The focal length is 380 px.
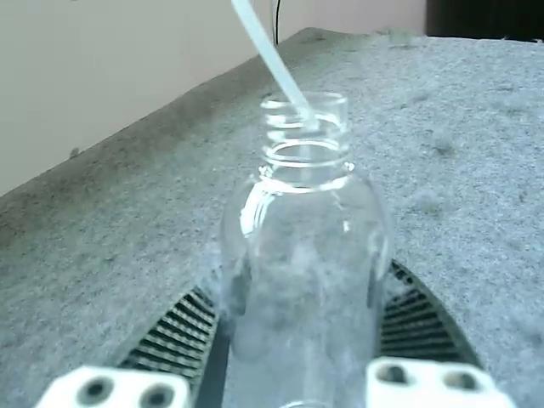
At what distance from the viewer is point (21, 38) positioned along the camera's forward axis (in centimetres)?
39.2

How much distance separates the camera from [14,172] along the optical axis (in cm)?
42.6

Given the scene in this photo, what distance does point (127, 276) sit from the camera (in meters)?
0.29

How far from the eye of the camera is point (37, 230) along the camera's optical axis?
360mm

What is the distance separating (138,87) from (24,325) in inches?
13.13

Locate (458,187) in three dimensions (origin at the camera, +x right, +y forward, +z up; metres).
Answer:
(0.149, 0.308, 0.013)

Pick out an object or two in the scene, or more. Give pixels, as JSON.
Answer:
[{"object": "open bottle", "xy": [302, 255]}]

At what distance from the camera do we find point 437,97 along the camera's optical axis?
428 mm

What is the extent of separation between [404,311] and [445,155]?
0.28 meters

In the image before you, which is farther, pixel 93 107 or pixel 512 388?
pixel 93 107

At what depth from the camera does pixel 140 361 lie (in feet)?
0.28

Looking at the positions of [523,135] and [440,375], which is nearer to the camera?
[440,375]

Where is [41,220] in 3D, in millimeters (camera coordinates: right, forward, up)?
(-222, 371, -16)

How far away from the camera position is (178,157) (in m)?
0.42

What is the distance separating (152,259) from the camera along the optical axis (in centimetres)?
30.2

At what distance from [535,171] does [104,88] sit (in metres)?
0.46

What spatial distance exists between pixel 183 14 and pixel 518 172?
1.462 feet

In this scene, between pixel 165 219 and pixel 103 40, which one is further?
pixel 103 40
